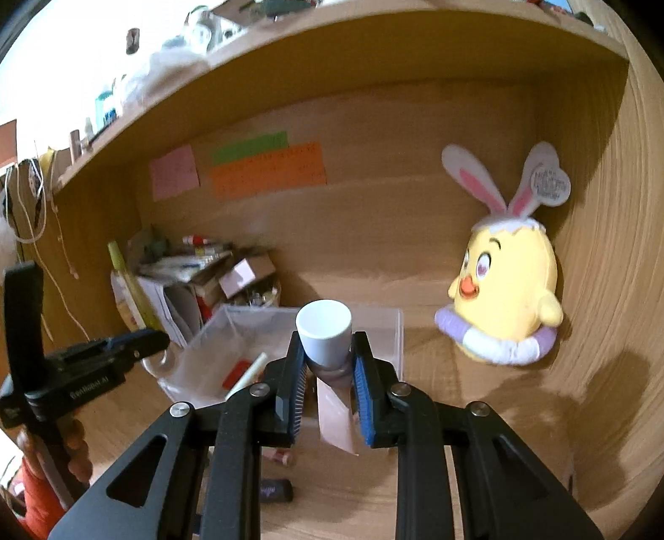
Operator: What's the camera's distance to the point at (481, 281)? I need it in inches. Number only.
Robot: 9.8
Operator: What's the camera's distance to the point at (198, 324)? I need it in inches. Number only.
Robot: 16.0
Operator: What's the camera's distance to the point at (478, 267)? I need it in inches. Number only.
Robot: 10.1
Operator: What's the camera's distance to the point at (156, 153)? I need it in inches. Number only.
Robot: 16.1
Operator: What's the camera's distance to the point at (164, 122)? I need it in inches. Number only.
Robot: 8.5
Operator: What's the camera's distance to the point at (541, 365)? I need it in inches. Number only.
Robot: 9.7
